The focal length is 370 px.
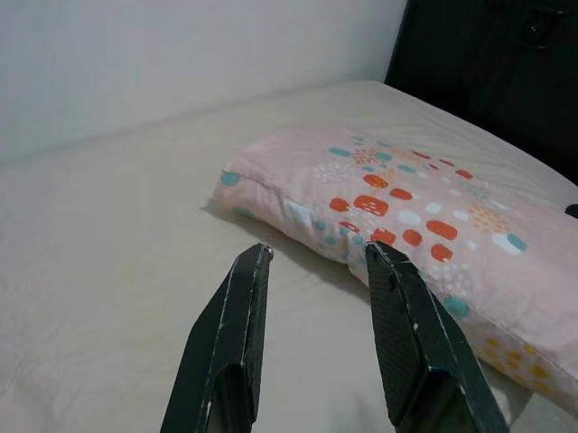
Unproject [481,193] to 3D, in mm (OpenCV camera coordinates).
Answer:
(290, -32, 561)

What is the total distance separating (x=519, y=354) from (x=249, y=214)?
0.39 m

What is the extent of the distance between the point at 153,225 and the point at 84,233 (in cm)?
10.4

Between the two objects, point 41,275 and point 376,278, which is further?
point 41,275

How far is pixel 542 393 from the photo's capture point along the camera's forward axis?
0.42 meters

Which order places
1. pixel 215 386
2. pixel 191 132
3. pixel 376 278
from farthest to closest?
pixel 191 132 > pixel 376 278 > pixel 215 386

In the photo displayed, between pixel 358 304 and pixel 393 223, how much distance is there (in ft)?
0.40

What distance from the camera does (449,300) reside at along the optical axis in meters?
0.43

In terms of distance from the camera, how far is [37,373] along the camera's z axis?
1.316 feet

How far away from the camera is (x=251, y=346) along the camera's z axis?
2.81 inches

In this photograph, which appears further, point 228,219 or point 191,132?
point 191,132

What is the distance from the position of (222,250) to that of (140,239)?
0.428 ft

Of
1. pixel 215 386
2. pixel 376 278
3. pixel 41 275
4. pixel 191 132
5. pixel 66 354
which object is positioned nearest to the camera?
pixel 215 386

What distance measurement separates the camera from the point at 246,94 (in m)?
0.97

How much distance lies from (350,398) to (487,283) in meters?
0.21

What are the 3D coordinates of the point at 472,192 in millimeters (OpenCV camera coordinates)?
(272, -33, 552)

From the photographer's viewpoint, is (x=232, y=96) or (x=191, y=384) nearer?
(x=191, y=384)

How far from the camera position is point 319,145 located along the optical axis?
0.61 metres

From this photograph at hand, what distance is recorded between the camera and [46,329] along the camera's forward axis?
1.443 ft

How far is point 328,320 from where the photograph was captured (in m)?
0.48

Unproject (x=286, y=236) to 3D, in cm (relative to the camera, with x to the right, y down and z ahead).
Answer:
(-1.0, 3.6, 58.2)

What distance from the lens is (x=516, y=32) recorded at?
95.2 centimetres

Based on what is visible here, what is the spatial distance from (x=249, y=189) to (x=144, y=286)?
198 millimetres
